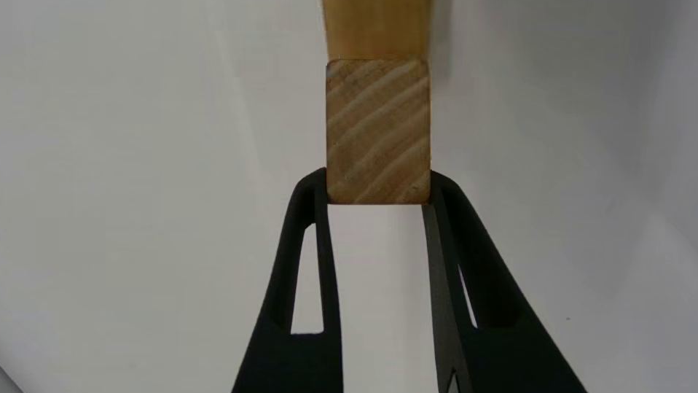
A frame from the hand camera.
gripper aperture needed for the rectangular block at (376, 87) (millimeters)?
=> 23 millimeters.
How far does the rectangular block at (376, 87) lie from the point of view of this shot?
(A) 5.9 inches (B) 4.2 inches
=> B
